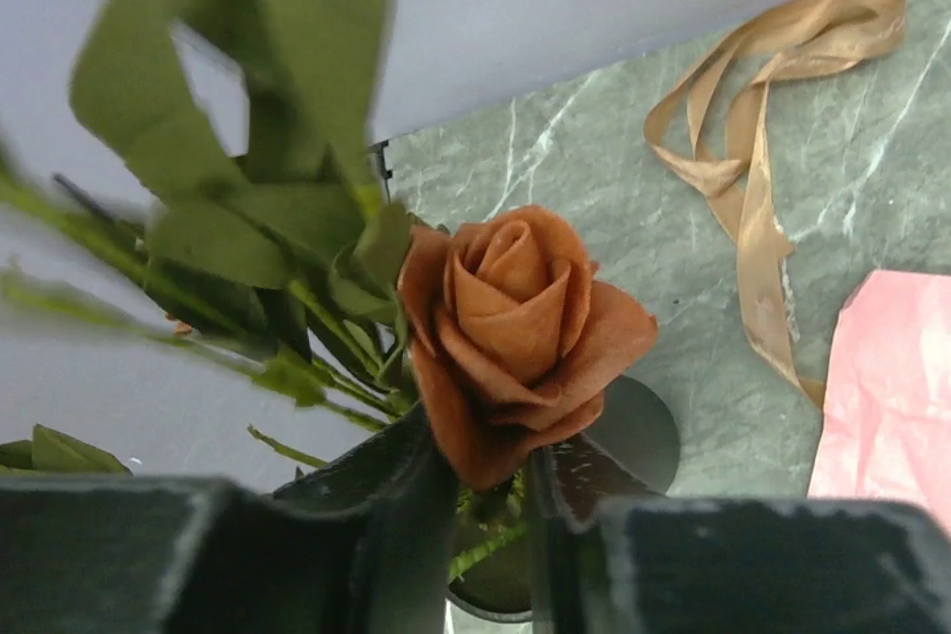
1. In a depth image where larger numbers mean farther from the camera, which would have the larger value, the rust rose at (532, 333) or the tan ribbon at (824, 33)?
The tan ribbon
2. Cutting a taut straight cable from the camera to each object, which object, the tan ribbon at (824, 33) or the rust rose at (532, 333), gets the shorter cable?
The rust rose
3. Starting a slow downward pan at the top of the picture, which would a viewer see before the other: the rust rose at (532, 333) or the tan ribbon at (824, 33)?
The tan ribbon
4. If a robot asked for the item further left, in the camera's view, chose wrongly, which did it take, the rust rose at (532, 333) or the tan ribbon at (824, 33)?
The tan ribbon
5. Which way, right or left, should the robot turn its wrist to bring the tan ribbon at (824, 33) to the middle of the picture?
Right
